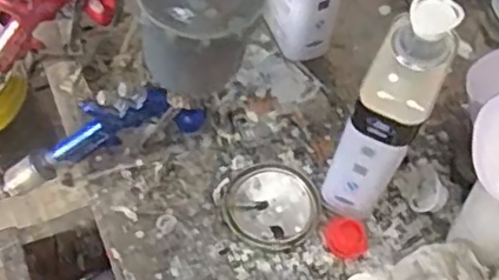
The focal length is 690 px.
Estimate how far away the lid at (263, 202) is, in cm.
71.0
